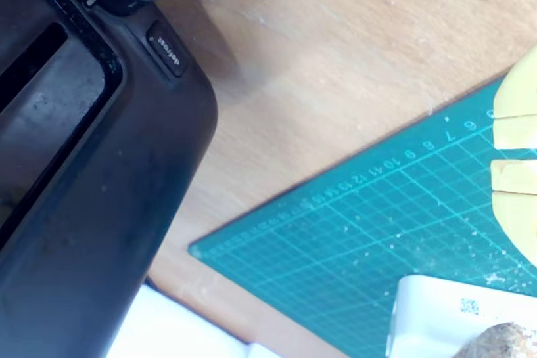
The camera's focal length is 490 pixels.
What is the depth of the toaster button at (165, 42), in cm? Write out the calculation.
Physical span: about 2.8 cm
Endpoints: (152, 25), (185, 69)
Apparent span = sqrt((185 - 152)^2 + (69 - 25)^2) = 55 px
Distance = focal length * physical span / apparent span = 490 * 2.8 / 55 = 24.9 cm
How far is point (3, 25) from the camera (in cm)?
18.3
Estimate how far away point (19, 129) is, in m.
0.180
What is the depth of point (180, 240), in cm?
51.2
